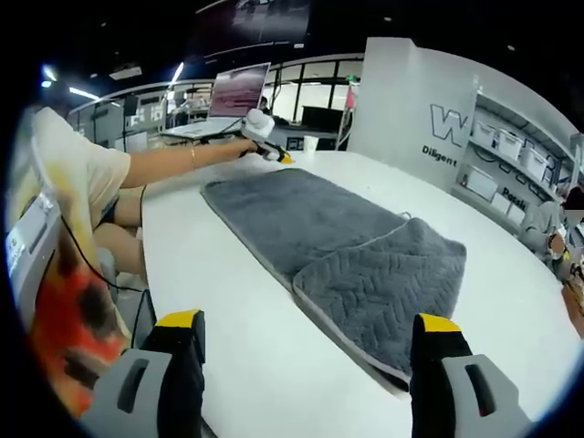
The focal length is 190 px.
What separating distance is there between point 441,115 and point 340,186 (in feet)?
8.192

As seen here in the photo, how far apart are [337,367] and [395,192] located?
592 millimetres

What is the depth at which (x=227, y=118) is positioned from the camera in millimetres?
640

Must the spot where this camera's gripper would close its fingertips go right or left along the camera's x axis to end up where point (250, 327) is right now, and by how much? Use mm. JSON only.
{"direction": "left", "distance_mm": 63}

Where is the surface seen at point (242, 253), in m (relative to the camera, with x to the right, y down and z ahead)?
(-0.083, 0.035, 0.258)

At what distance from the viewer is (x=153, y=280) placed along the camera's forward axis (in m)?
0.184

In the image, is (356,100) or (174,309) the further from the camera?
(356,100)

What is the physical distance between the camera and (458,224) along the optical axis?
1.559ft

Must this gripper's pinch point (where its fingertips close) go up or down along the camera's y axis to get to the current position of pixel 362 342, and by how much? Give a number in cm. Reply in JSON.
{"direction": "down", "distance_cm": 5.8}

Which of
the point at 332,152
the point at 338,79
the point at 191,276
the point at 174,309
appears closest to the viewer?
the point at 174,309

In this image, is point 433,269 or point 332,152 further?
point 332,152

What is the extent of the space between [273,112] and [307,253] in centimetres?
552.9

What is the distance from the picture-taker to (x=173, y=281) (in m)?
0.193

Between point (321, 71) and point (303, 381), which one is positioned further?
point (321, 71)

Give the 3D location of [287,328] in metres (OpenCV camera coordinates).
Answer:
(-0.014, 0.101, 0.175)

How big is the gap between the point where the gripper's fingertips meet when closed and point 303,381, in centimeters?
7.9

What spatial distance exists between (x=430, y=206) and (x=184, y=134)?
82.2 cm

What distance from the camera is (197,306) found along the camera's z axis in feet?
0.574

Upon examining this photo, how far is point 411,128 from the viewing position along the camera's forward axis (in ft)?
6.892

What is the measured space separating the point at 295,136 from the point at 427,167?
1.828 metres

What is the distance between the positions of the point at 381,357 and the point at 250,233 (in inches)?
9.54

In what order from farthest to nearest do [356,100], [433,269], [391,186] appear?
1. [356,100]
2. [391,186]
3. [433,269]

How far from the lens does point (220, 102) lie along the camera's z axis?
64.6 cm

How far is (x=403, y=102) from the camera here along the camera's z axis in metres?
2.002

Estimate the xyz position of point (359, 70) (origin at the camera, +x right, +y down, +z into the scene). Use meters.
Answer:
(1.077, -2.992, 2.662)

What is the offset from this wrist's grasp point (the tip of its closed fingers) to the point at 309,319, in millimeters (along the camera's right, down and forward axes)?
(-4, 41, 59)

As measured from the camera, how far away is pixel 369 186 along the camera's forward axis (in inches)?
23.10
